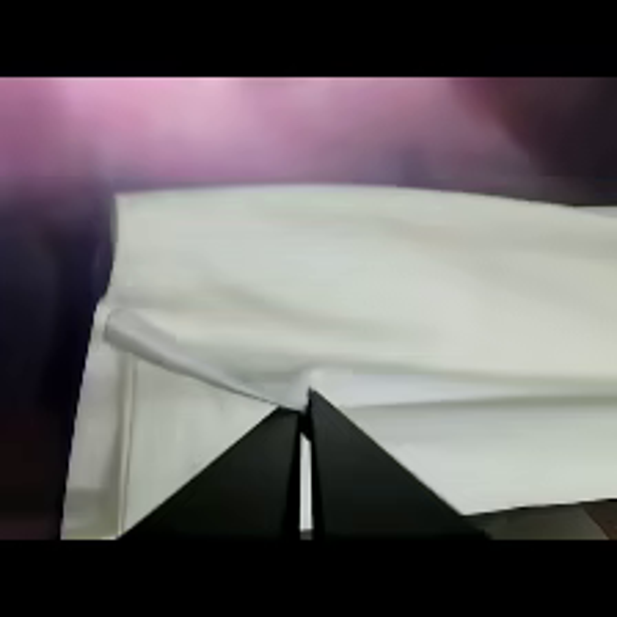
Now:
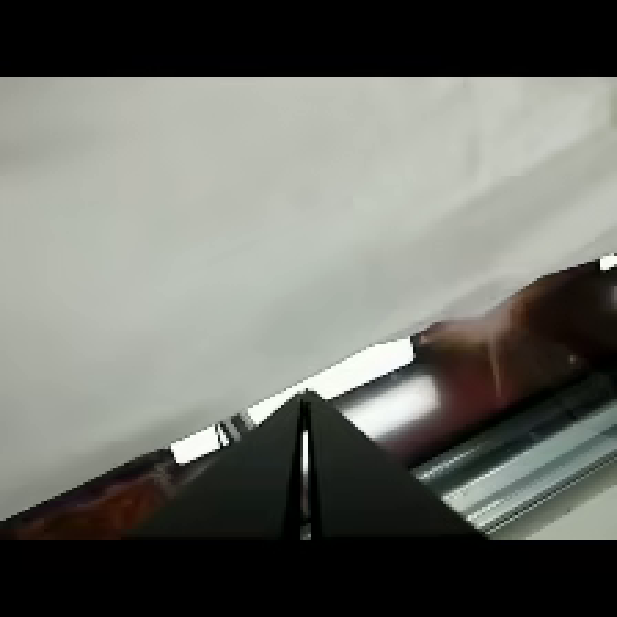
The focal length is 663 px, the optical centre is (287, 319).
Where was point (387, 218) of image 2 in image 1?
out of view
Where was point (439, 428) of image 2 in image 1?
out of view
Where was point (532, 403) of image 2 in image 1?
out of view
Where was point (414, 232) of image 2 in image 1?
out of view
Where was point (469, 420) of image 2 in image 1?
out of view
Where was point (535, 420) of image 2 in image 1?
out of view
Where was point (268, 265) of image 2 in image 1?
out of view
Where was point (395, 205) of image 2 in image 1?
out of view
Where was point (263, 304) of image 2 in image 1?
out of view
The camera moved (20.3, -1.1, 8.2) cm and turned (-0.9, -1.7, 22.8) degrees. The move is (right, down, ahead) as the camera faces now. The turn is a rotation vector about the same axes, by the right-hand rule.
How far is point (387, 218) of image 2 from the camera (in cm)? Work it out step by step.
Same point in image 1: out of view, so can't triangulate
Depth ≈ 25.9 cm
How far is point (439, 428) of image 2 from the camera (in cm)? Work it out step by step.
Same point in image 1: out of view, so can't triangulate
Depth ≈ 30.7 cm
